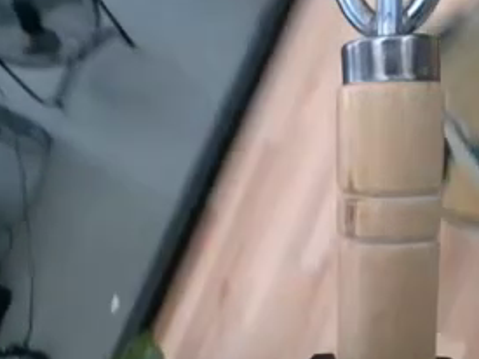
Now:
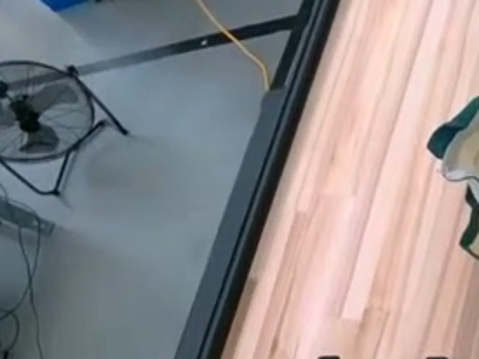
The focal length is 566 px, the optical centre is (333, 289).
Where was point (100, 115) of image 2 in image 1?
[105, 23]
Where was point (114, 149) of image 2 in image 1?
[118, 62]
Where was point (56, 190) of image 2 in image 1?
[58, 101]
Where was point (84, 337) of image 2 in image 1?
[75, 255]
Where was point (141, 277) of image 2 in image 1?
[136, 200]
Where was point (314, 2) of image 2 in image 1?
out of view
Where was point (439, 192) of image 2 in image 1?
hidden
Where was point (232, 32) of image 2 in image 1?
out of view
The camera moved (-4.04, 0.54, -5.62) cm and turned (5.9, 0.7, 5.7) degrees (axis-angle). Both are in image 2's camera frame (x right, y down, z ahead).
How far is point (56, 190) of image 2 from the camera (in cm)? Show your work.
Match in image 1: (58, 101)
Lens distortion: small
With the camera's turn undone = (58, 101) rotated by (-5.9, -0.7, -5.7) degrees = (42, 190)
Shift in x = 42 − 56 = -14 px
Pixels from centre = 42 − 333 = -291 px
Depth = (focal length × move right − pixels from centre × move ahead) / shift = (566 × (-4.04) − (-291) × (-5.62)) / (-14) = (-2286.64 − 1635.42) / (-14) = -3922.06 / (-14) = 280.1 cm
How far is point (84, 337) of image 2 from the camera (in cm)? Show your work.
Match in image 1: (75, 255)
Lens distortion: small
With the camera's turn undone = (75, 255) rotated by (-5.9, -0.7, -5.7) degrees = (67, 340)
Shift in x = 67 − 84 = -17 px
Pixels from centre = 67 − 333 = -266 px
Depth = (focal length × move right − pixels from centre × move ahead) / shift = (566 × (-4.04) − (-266) × (-5.62)) / (-17) = (-2286.64 − 1494.92) / (-17) = -3781.56 / (-17) = 222.4 cm
